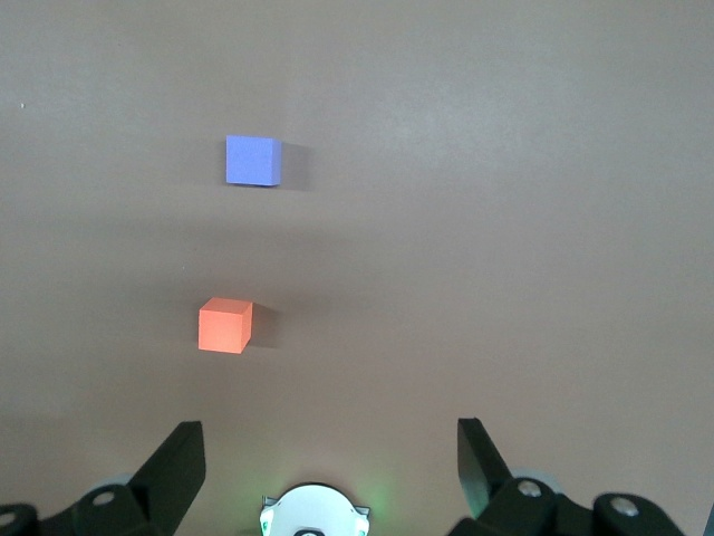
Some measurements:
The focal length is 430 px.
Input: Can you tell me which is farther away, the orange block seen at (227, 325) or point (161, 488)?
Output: That's the orange block seen at (227, 325).
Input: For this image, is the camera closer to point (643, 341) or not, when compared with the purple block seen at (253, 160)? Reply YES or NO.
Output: NO
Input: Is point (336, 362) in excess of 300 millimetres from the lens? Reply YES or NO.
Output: YES
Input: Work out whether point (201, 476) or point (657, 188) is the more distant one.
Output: The farther one is point (657, 188).
